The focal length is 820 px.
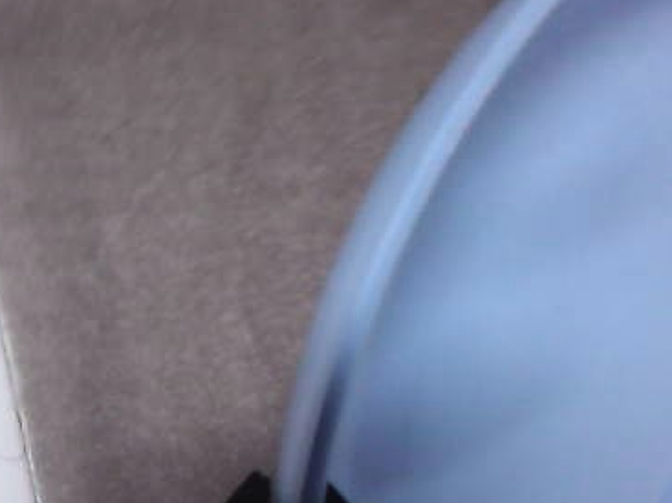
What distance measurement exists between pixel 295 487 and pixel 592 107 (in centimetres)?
8.1

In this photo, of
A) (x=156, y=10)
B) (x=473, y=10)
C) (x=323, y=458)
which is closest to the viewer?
(x=323, y=458)

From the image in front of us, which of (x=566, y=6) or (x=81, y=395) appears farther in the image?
(x=81, y=395)

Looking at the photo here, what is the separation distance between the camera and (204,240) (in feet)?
0.772

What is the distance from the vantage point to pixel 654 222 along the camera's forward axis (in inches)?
6.29

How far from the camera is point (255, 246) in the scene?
24.1 centimetres

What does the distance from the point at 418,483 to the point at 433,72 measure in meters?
0.169

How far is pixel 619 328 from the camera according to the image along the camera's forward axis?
0.163m

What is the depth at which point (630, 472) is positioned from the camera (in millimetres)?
175

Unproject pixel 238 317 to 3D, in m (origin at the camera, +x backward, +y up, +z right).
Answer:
(-0.236, -0.019, -0.028)

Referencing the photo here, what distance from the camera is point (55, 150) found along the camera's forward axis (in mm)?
224

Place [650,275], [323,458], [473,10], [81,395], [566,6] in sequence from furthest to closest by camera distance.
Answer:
[473,10] > [81,395] > [650,275] > [566,6] > [323,458]

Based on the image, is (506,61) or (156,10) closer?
(506,61)

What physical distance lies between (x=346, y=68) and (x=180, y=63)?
53mm

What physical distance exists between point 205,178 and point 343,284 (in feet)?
0.487

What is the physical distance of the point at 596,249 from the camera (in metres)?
0.153

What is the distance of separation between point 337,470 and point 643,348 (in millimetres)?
76

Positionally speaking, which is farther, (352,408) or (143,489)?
(143,489)

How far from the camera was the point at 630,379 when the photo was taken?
170 mm

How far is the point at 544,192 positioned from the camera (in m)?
0.140

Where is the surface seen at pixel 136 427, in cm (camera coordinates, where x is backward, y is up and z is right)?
(-21.9, -4.8, -5.4)

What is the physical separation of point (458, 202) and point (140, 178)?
0.126m

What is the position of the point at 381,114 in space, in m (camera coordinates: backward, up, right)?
(-0.265, 0.043, 0.014)
